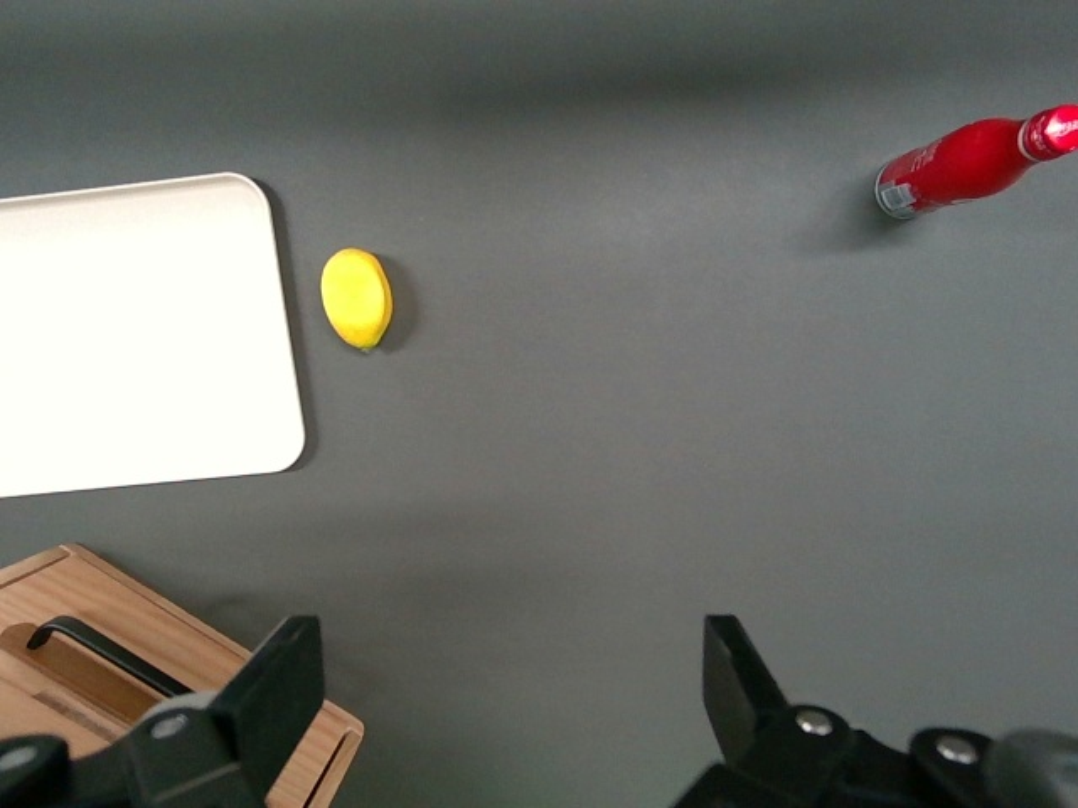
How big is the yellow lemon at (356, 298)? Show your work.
Physical size ≈ 8.3 cm
Endpoints: (341, 252), (373, 346)
Size in the image = √((373 − 341)² + (346 − 252)²) = 99 px
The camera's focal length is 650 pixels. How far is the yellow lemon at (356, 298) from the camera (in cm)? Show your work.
Depth = focal length × physical size ÷ size in the image = 650 × 8.3 ÷ 99 = 54.5 cm
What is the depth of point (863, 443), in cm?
58.8
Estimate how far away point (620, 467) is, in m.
0.597
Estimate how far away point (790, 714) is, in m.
0.098
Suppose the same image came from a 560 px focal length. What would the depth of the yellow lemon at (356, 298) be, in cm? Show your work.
Depth = focal length × physical size ÷ size in the image = 560 × 8.3 ÷ 99 = 46.9 cm
